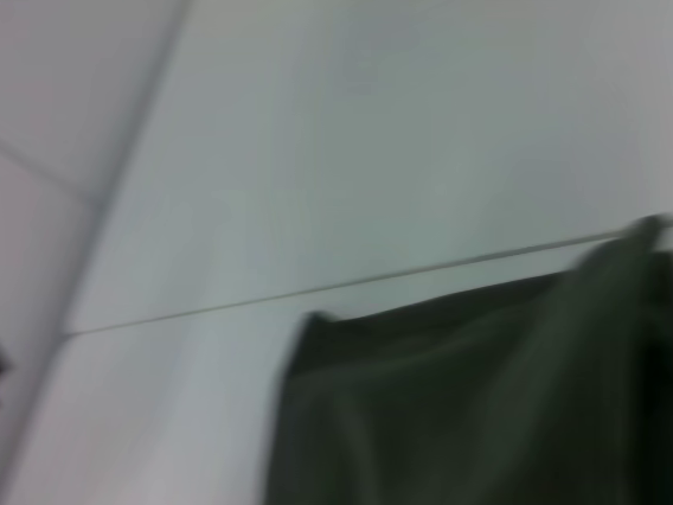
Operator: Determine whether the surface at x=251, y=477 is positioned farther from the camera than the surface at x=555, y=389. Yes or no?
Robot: yes
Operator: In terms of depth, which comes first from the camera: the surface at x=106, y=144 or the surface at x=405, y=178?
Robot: The surface at x=106, y=144 and the surface at x=405, y=178 differ in depth, and the closer of them is the surface at x=405, y=178.
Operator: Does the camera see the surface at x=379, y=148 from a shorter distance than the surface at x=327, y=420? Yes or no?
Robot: no
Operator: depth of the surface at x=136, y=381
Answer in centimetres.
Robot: The depth of the surface at x=136, y=381 is 64.4 centimetres.
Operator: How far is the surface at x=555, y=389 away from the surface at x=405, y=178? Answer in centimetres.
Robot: A straight line from the surface at x=555, y=389 to the surface at x=405, y=178 would be 20.8 centimetres long.
